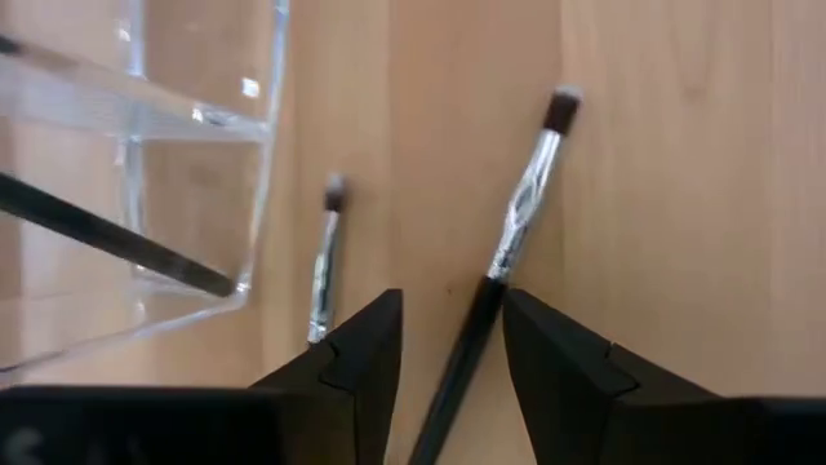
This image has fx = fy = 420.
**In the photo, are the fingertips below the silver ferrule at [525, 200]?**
Yes.

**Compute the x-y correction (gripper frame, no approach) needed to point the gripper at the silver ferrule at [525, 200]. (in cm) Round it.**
In gripper coordinates, pointing the fingers straight at the silver ferrule at [525, 200] calls for a shift of 2 cm to the right and 3 cm up.

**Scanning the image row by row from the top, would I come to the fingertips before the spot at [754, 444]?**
Yes.

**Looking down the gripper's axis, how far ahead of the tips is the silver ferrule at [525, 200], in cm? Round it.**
1 cm from the fingertips.

